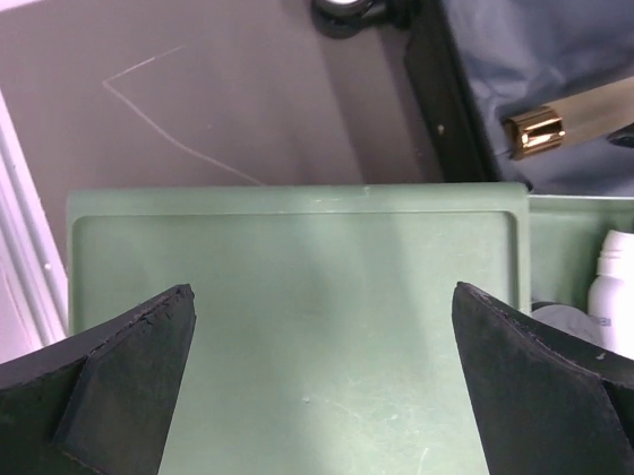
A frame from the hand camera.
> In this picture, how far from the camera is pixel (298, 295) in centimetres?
Approximately 19.1 cm.
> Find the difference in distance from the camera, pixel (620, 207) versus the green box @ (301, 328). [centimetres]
Approximately 6.7 cm.
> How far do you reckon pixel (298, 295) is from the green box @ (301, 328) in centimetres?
Approximately 1.4 cm.
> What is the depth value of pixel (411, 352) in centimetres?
Approximately 19.5 cm.
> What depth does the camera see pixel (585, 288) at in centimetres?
Approximately 26.6 cm.
